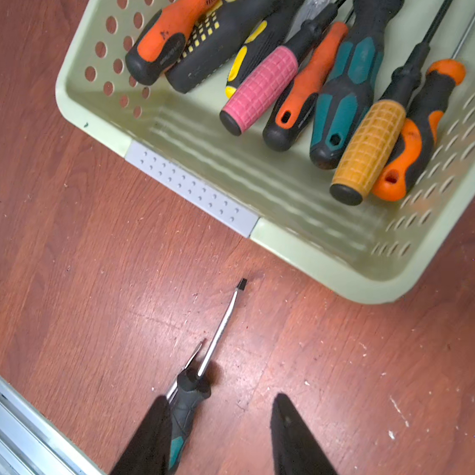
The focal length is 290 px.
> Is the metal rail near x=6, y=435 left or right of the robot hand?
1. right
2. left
2
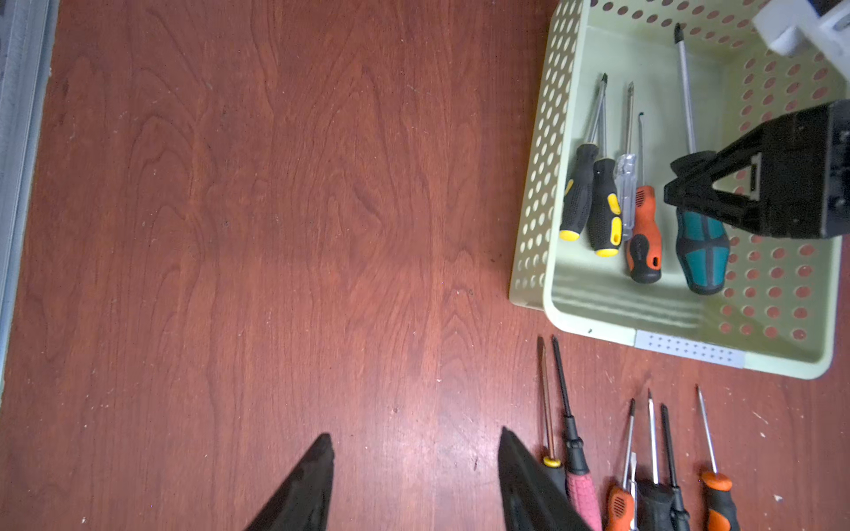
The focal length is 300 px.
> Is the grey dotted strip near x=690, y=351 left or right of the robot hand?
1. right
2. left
1
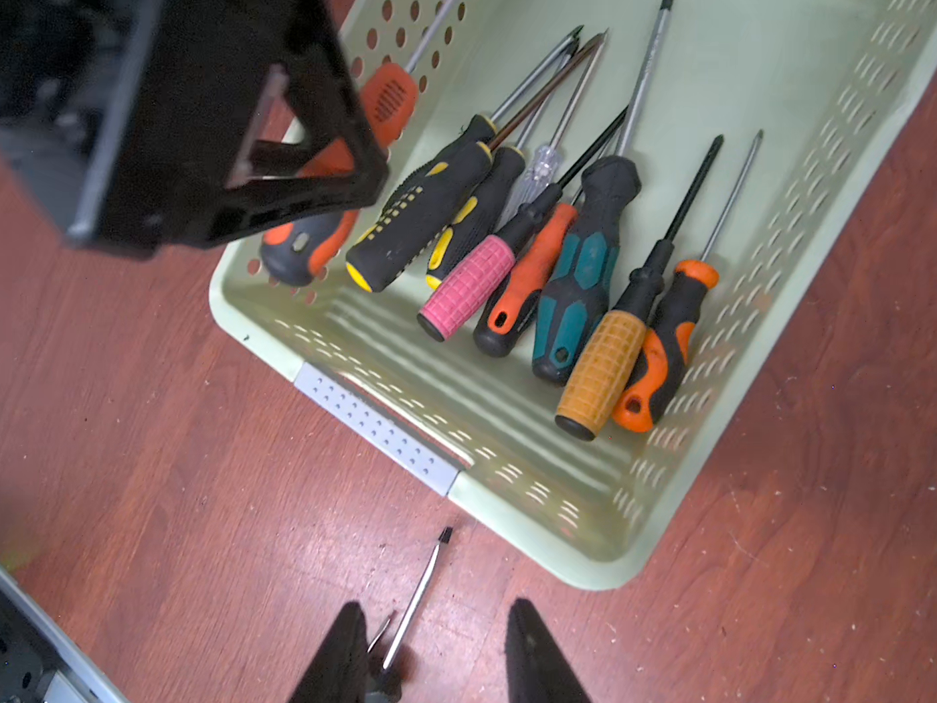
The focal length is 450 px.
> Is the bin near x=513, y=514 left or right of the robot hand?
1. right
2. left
1
